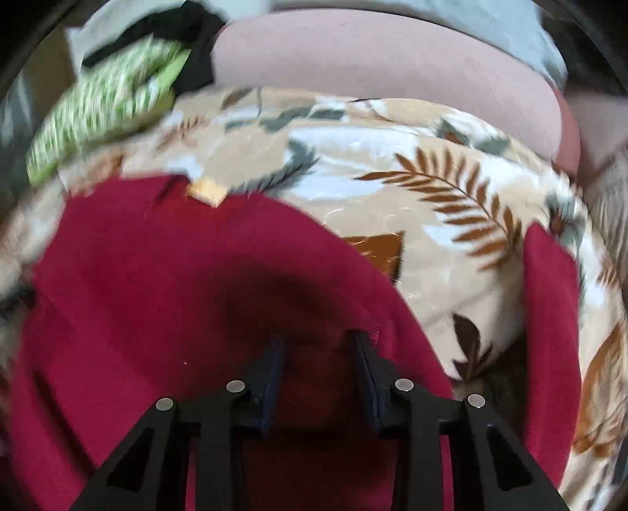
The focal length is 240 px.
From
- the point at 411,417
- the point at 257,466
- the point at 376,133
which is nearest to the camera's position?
the point at 411,417

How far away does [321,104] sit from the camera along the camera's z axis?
26.9cm

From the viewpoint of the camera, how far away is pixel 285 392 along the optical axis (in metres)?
0.100

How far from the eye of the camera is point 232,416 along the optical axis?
0.211ft

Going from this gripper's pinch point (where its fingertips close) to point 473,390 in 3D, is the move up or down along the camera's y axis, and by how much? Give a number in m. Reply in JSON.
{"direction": "down", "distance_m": 0.029}

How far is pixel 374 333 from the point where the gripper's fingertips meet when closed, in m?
0.034

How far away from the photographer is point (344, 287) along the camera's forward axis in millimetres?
124

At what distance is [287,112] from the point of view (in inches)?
10.95

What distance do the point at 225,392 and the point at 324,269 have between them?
0.264 feet

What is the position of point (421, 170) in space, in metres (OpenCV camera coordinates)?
(0.103, -0.104, 0.202)

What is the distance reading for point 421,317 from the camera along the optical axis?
0.445 feet

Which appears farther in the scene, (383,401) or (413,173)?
(413,173)

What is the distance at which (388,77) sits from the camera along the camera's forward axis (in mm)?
237

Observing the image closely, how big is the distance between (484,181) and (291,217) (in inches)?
8.19

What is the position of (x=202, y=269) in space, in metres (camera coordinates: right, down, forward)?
(-0.066, -0.006, 0.131)

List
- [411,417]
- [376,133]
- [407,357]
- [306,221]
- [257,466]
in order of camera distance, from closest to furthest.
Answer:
[411,417], [257,466], [407,357], [306,221], [376,133]

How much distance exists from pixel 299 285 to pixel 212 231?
7.6 centimetres

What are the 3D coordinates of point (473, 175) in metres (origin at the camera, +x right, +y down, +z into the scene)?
(0.164, -0.107, 0.196)

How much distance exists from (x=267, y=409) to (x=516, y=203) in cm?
29.2

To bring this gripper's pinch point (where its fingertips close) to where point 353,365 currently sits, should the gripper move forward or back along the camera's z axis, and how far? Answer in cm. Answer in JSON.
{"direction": "back", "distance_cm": 2.9}

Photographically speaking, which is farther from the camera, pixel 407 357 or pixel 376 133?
pixel 376 133

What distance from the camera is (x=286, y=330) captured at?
114 millimetres

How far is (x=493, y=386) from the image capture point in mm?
108

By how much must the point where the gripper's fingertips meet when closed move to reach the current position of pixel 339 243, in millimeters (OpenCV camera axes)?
(13, -57, 12)

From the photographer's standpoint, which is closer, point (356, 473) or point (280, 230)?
point (356, 473)

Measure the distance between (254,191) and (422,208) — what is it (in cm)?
14.0

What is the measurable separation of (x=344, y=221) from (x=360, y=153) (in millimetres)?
84
